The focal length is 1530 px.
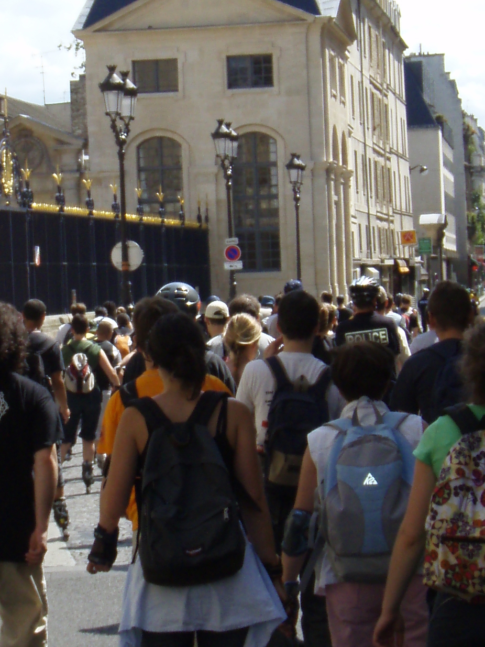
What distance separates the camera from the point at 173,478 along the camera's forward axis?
4.59m

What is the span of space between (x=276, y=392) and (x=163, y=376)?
5.77 ft

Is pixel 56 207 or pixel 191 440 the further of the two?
pixel 56 207

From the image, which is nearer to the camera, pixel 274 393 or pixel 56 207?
pixel 274 393

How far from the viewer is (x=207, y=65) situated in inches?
2522

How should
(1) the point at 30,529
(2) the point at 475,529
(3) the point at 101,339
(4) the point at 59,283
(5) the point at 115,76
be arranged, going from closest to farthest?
(2) the point at 475,529 < (1) the point at 30,529 < (3) the point at 101,339 < (5) the point at 115,76 < (4) the point at 59,283

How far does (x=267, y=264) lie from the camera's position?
2531 inches

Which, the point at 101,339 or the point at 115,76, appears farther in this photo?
the point at 115,76

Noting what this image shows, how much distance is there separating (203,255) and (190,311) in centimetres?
4687

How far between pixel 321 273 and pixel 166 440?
197ft

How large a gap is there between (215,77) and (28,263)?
34.5 meters

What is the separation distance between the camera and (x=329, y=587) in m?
5.29

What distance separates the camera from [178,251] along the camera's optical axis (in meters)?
50.8

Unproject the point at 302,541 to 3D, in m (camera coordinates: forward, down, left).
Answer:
(5.13, 0.72, -0.20)

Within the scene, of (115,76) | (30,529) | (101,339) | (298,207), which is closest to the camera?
(30,529)

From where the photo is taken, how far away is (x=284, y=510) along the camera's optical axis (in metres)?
6.80

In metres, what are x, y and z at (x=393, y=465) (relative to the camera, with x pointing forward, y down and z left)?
(5.17, 0.48, -0.50)

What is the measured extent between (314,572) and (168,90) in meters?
59.9

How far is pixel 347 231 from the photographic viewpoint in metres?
69.9

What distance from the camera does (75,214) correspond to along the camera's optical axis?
35.6m

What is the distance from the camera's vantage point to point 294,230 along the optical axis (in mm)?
63829

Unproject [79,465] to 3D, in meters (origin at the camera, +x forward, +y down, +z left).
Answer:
(16.93, 1.58, 1.81)

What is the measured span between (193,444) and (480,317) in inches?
92.7
